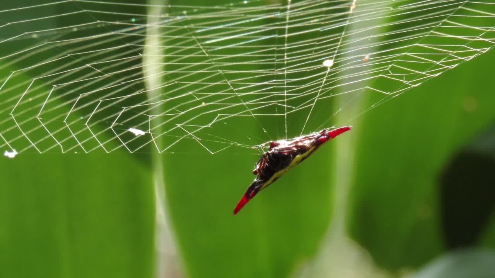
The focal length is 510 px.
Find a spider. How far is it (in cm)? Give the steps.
Location: (285, 160)
Opposite edges: (233, 209), (349, 126)
Size in pixels = √((349 - 233)² + (209 - 126)²) = 143 px
Physical size ≈ 1.3 cm
Depth = focal length · physical size / size in pixels = 510 · 1.3 / 143 = 4.6 cm
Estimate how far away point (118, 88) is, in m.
0.062
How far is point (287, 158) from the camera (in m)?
0.046
